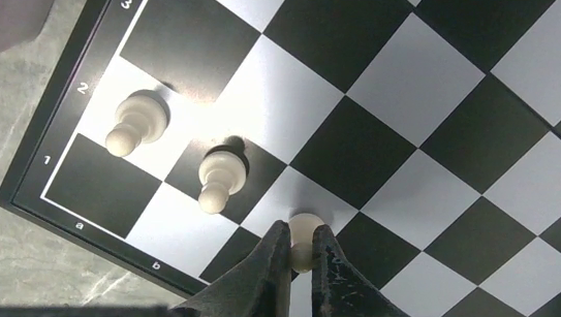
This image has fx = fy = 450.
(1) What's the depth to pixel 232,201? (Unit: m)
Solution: 0.163 m
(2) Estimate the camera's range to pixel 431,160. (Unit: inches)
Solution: 5.9 in
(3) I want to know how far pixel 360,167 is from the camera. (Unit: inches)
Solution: 6.0 in
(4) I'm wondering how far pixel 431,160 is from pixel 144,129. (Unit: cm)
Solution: 9.4 cm
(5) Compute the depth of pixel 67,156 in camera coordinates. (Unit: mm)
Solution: 159 mm
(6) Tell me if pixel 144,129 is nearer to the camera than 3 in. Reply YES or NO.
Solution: NO
